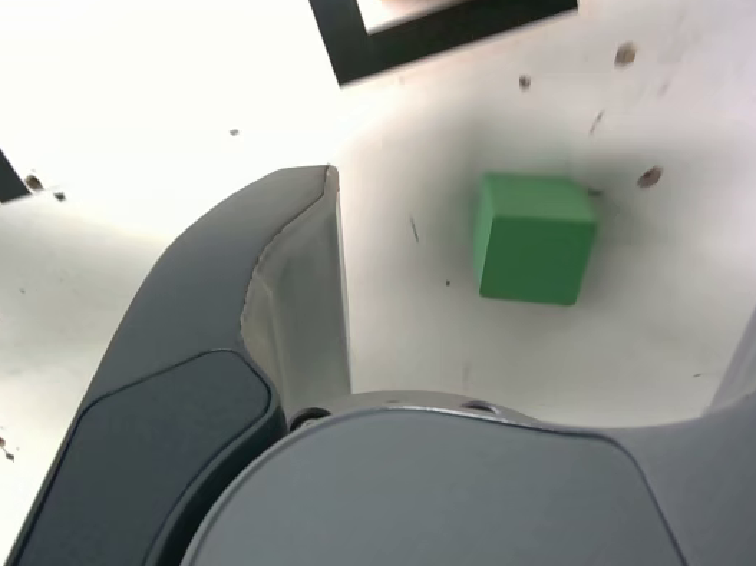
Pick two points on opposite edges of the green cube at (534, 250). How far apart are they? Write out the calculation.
Physical size ≈ 5.6 cm
Opposite edges: (532, 302), (538, 174)
Apparent size = √((538 − 532)² + (302 − 174)²) = 128 px
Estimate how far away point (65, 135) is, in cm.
26.5
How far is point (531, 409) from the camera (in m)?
0.312
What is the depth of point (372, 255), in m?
0.276
